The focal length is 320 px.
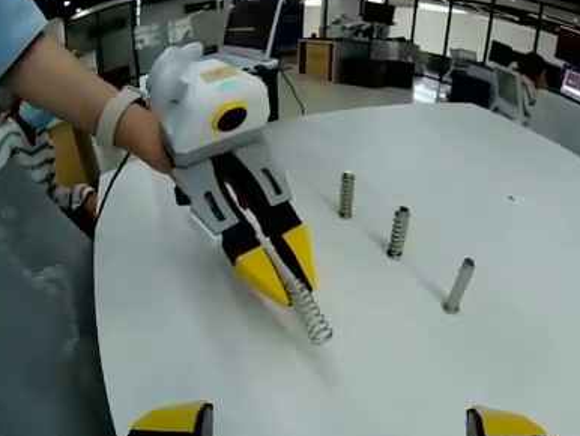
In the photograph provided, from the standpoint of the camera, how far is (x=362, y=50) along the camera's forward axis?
447.1 cm

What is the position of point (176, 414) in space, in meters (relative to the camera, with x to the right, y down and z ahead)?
(-0.041, 0.064, 0.089)

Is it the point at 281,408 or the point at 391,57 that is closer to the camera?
the point at 281,408

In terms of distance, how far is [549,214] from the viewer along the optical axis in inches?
15.41

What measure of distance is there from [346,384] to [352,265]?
0.427 feet

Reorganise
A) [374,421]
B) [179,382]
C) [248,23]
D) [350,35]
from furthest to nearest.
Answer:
1. [350,35]
2. [248,23]
3. [179,382]
4. [374,421]

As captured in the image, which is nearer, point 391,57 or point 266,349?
point 266,349

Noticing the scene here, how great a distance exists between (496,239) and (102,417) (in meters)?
0.48

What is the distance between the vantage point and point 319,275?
301 millimetres

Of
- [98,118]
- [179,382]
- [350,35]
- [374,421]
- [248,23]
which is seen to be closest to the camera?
[374,421]

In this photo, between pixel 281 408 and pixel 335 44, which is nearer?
pixel 281 408

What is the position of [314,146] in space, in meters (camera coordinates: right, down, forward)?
(0.043, -0.131, 0.574)

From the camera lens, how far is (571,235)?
347mm

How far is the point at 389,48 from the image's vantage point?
181.79 inches

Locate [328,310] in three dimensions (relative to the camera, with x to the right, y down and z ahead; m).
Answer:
(0.033, 0.080, 0.266)

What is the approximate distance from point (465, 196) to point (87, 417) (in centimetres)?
53.9

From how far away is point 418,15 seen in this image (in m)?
4.83

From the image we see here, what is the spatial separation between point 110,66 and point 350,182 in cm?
658.3

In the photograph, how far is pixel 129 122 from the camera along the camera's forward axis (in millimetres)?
252

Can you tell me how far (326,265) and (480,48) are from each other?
605.8 centimetres

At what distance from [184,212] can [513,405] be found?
0.42 meters

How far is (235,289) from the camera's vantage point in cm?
29.3

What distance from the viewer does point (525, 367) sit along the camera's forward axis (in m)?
0.19
